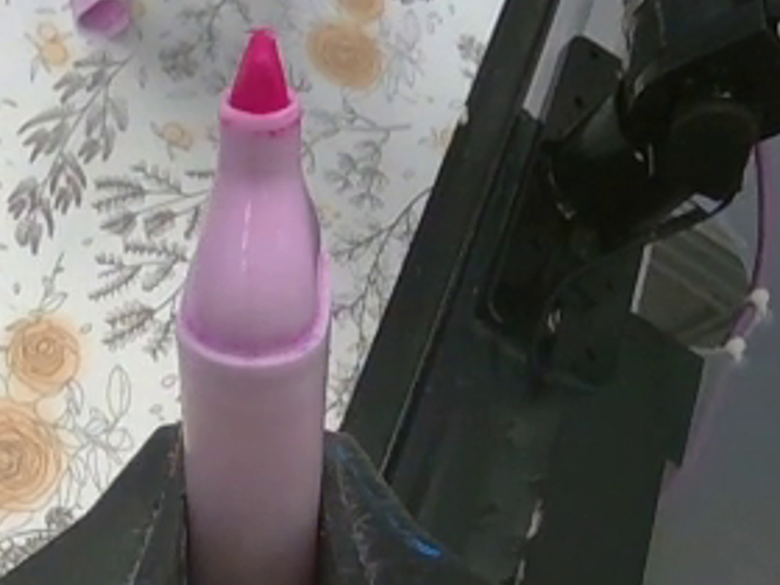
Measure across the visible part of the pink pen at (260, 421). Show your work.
Physical span ≈ 1.3 cm
Edge pixels: (185, 418), (321, 425)
Apparent span = sqrt((321 - 185)^2 + (425 - 418)^2) = 136 px
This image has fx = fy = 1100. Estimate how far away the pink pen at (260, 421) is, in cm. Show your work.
Distance = focal length * physical span / apparent span = 1100 * 1.3 / 136 = 10.5 cm
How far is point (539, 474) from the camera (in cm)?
45.9
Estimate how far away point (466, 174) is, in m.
0.519
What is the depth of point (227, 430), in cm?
10.4
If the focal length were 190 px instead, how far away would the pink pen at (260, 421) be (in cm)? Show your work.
Distance = focal length * physical span / apparent span = 190 * 1.3 / 136 = 1.8 cm
